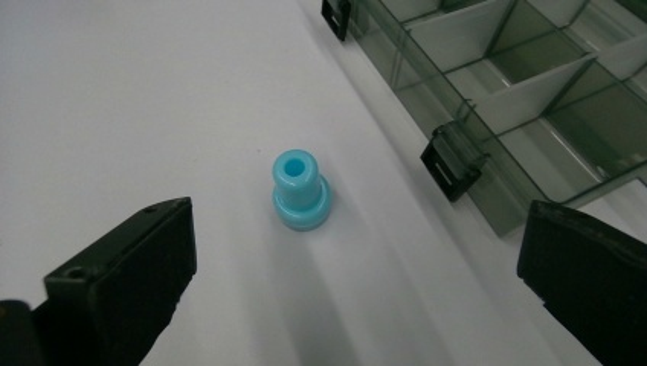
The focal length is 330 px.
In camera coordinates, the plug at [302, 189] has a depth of 4.9 inches.
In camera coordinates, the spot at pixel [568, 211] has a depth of 2.9 inches.
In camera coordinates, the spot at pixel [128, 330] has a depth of 2.4 inches.
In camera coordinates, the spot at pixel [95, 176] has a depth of 6.7 inches.
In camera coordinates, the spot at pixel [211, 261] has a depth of 5.8 inches.
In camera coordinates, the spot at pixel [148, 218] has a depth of 2.9 inches.
